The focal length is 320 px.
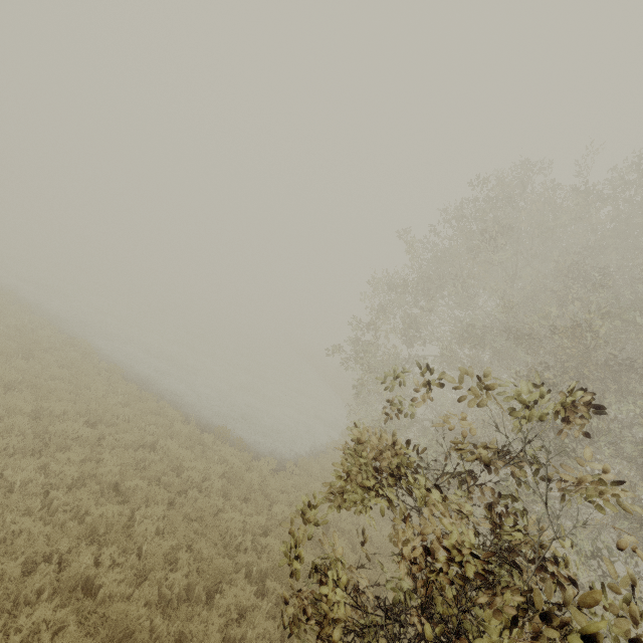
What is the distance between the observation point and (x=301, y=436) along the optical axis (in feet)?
56.9

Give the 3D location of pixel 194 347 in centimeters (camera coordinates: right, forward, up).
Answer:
(-1046, 2647, -211)

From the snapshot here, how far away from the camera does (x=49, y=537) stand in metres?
5.75

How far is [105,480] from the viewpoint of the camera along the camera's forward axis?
24.7 feet

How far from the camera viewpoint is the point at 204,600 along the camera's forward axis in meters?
5.91

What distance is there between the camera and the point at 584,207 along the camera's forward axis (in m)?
12.9

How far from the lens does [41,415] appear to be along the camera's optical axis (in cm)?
895

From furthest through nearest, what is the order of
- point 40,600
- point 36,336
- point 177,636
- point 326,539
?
point 36,336, point 177,636, point 40,600, point 326,539

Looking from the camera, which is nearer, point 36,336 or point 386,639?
point 386,639

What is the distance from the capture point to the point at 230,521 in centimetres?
802

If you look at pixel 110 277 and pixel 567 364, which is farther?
pixel 110 277

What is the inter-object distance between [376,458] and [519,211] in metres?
14.4

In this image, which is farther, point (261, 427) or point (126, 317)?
point (126, 317)

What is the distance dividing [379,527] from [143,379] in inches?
464

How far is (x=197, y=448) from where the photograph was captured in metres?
10.4

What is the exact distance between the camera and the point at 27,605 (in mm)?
4586

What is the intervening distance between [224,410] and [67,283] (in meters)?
20.7

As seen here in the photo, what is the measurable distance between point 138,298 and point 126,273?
63.5ft

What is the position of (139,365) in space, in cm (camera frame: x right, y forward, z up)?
(-929, 1638, -223)

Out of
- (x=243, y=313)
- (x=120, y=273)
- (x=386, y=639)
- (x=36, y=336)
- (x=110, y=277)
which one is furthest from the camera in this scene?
(x=243, y=313)

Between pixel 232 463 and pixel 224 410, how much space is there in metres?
5.90

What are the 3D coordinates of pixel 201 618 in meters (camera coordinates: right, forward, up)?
(-1.94, 5.20, -4.80)
